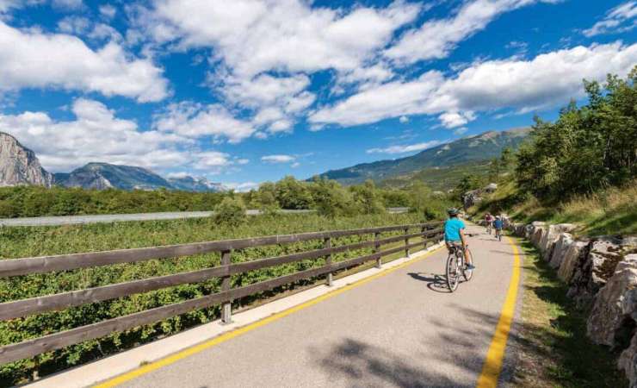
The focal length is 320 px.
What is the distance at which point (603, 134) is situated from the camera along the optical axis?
28.4 metres

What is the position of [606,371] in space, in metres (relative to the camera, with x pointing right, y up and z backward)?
(3.24, -1.99, -3.60)

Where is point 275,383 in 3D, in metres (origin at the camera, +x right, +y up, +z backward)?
(-0.45, -2.00, -3.37)

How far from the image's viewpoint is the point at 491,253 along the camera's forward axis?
49.0 ft

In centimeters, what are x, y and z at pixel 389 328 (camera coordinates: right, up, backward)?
(109, -207, -489)

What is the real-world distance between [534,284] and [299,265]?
21.1ft

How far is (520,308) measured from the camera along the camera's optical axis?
5984 millimetres

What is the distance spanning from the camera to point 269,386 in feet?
10.9

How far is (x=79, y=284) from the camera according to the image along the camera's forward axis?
5.15m

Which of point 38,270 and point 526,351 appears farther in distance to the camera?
point 526,351

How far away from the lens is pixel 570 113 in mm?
37312

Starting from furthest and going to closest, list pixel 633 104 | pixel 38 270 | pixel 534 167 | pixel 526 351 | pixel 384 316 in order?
pixel 534 167, pixel 633 104, pixel 384 316, pixel 526 351, pixel 38 270

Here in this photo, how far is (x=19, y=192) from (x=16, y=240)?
80.9m

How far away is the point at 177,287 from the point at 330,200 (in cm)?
6934

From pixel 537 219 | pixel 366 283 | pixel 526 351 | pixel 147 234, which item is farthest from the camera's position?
pixel 537 219

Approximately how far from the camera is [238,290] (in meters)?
5.49

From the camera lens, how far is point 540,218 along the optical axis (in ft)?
85.3

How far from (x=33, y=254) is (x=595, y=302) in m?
10.8

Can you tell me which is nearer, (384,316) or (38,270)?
(38,270)

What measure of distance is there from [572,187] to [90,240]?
38166 millimetres

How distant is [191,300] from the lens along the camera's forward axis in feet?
15.7

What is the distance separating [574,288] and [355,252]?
924 cm

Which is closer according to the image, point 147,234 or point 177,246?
point 177,246
